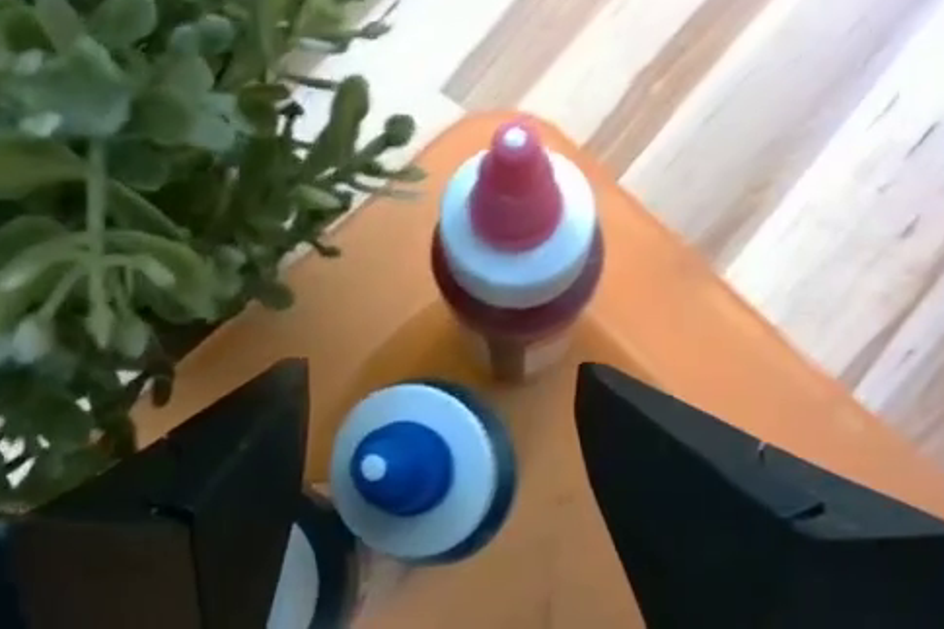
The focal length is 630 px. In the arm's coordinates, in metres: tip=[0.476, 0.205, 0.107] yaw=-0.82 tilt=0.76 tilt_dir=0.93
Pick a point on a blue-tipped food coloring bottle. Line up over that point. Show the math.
Blue-tipped food coloring bottle: pixel (409, 470)
Going straight down, the gripper lands at: (456, 393)
Offset right in the picture ≈ -0.006 m
Offset up in the picture ≈ -0.014 m
Picture right, in the arm's axes = (cos(yaw), sin(yaw)) = (cos(-0.82), sin(-0.82)) = (0.682, -0.731)
Picture up, in the arm's axes = (-sin(yaw), cos(yaw)) = (0.731, 0.682)
Move = offset right * picture right + offset up * picture up = -0.006 * (0.682, -0.731) + (-0.014) * (0.731, 0.682) = (-0.014, -0.005) m
Goal = tip + move = (0.476, 0.205) + (-0.014, -0.005) = (0.462, 0.200) m
Distance to move = sqrt((-0.014)^2 + (-0.005)^2) = 0.015 m
Lined up before moving (within 0.02 m)? 0.015 < 0.02, so yes
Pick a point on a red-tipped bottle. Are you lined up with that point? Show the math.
Red-tipped bottle: pixel (516, 238)
Going straight down, the gripper lands at: (456, 393)
Offset right in the picture ≈ 0.012 m
Offset up in the picture ≈ 0.024 m
Picture right, in the arm's axes = (cos(yaw), sin(yaw)) = (cos(-0.82), sin(-0.82)) = (0.682, -0.731)
Picture up, in the arm's axes = (-sin(yaw), cos(yaw)) = (0.731, 0.682)
Move = offset right * picture right + offset up * picture up = 0.012 * (0.682, -0.731) + 0.024 * (0.731, 0.682) = (0.026, 0.008) m
Goal = tip + move = (0.476, 0.205) + (0.026, 0.008) = (0.502, 0.213) m
Distance to move = sqrt(0.026^2 + 0.008^2) = 0.027 m
Lined up (within 0.02 m)? 0.027 >= 0.02, so no
